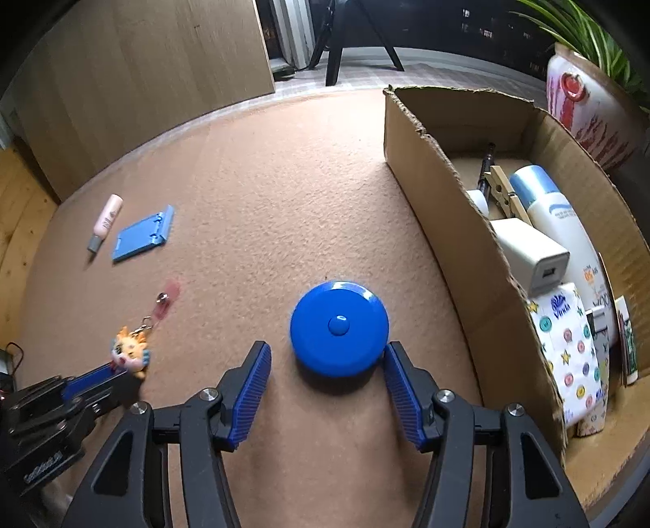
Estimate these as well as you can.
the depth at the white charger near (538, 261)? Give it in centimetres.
about 8.4 cm
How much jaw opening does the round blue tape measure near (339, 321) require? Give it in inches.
about 1.9 in
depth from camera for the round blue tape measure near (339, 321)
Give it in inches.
about 4.8 in
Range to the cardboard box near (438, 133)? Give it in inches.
about 6.4 in
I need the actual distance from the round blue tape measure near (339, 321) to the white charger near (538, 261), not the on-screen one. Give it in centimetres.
about 10.2 cm
